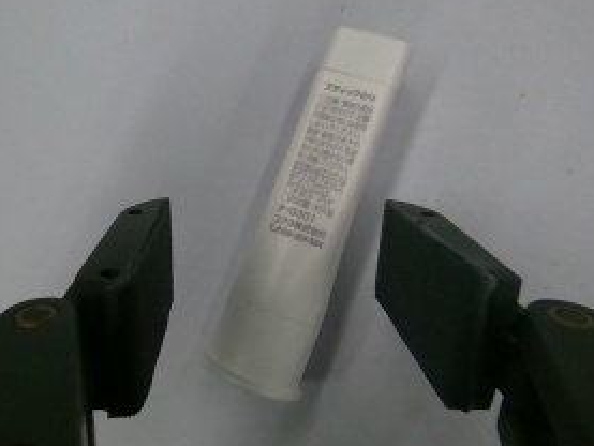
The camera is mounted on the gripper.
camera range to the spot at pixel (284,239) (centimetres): 11.0
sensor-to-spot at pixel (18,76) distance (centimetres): 14.8
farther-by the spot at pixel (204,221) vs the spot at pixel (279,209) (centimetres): 2.6
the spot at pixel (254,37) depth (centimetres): 14.0
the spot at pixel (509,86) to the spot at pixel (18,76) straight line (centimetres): 15.2
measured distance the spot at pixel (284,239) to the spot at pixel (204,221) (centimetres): 3.7
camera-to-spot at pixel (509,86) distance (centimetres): 13.1
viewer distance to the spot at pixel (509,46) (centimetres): 13.2
